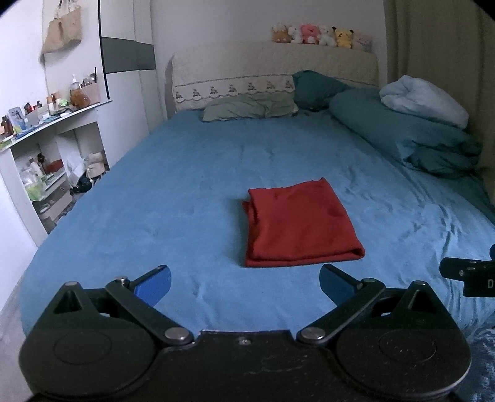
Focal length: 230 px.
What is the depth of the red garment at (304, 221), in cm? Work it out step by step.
Actual size ≈ 21.0 cm
Opposite edges: (248, 228), (348, 217)
Size in the image = sqrt((348 - 248)^2 + (228 - 217)^2) = 101 px
Depth = focal length * actual size / size in the image = 230 * 21.0 / 101 = 47.8 cm
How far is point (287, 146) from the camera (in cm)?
95.0
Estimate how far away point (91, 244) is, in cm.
48.8
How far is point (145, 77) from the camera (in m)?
1.489
